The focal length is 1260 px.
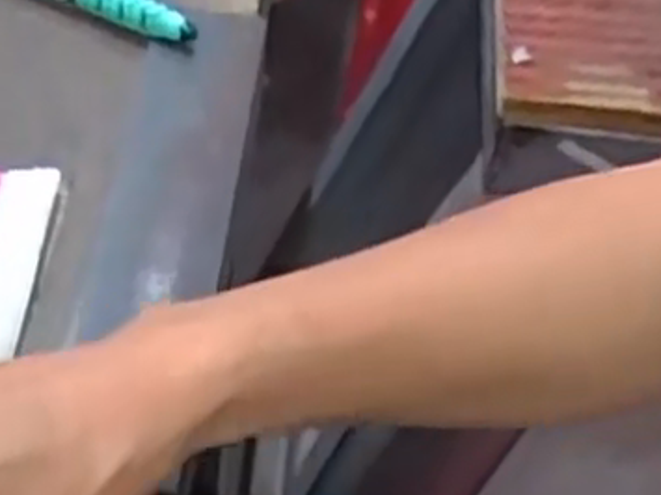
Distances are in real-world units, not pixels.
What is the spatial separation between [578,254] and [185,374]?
126 mm

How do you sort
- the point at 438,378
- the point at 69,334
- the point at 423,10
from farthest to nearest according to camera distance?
the point at 423,10 → the point at 69,334 → the point at 438,378

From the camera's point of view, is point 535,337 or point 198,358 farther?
point 535,337

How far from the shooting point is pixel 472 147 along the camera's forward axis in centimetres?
102.3

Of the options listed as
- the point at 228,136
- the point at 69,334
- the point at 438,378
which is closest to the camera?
the point at 438,378

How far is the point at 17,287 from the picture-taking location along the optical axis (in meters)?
0.448

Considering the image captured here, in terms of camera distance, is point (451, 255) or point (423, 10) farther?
point (423, 10)

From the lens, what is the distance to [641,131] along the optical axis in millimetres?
625

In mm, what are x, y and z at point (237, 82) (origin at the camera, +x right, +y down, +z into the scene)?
(-40, -70, 537)

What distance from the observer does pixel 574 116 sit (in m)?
0.622

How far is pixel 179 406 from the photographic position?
1.106 ft

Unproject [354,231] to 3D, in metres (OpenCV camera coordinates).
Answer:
(0.019, -0.013, 1.063)

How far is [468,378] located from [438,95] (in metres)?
0.608

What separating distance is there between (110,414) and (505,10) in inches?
15.81

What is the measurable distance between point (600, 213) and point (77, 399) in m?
0.170

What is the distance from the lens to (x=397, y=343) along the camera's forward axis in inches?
14.72

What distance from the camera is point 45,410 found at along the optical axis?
1.060 feet

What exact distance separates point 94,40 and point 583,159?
0.244 meters

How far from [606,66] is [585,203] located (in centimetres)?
25.4

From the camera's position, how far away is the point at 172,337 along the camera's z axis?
0.356 meters

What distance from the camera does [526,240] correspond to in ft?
1.287

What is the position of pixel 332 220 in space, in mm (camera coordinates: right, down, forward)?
(1, -23, 1064)

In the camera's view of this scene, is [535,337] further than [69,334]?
No
